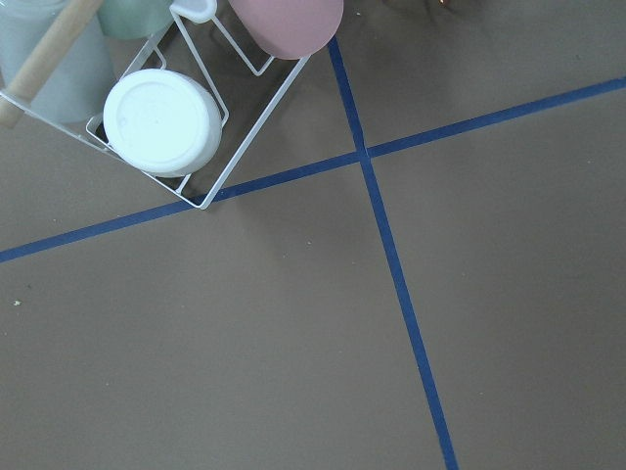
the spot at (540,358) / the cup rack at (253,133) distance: 12.7 inches
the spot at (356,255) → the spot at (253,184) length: 4.5 inches
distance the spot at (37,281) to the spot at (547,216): 18.4 inches
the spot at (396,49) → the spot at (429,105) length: 2.4 inches
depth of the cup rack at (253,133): 16.4 inches
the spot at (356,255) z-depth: 16.1 inches
